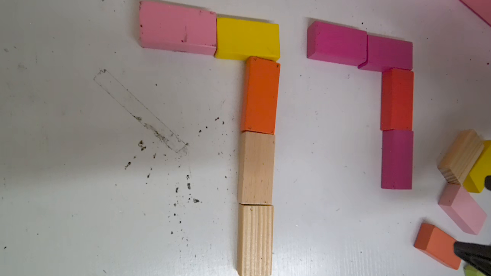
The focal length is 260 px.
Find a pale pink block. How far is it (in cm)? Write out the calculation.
Pixel: (463, 209)
Endpoints: (444, 188), (481, 228)
Size in pixels = √((481 − 444)² + (228 − 188)²) = 54 px
Real size ≈ 6.6 cm
Depth = focal length × real size / size in pixels = 260 × 6.6 / 54 = 31.8 cm
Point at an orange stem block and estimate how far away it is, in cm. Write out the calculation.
Pixel: (260, 95)
Endpoints: (243, 94), (278, 97)
Size in pixels = √((278 − 243)² + (97 − 94)²) = 35 px
Real size ≈ 3.1 cm
Depth = focal length × real size / size in pixels = 260 × 3.1 / 35 = 23.0 cm
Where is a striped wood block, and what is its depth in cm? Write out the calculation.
Pixel: (255, 240)
Endpoints: (238, 240), (272, 241)
Size in pixels = √((272 − 238)² + (241 − 240)²) = 34 px
Real size ≈ 3.1 cm
Depth = focal length × real size / size in pixels = 260 × 3.1 / 34 = 23.7 cm
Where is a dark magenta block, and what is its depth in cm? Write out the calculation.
Pixel: (396, 159)
Endpoints: (396, 189), (398, 130)
Size in pixels = √((398 − 396)² + (189 − 130)²) = 59 px
Real size ≈ 5.9 cm
Depth = focal length × real size / size in pixels = 260 × 5.9 / 59 = 26.0 cm
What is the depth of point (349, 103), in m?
0.268
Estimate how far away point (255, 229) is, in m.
0.225
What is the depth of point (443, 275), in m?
0.313
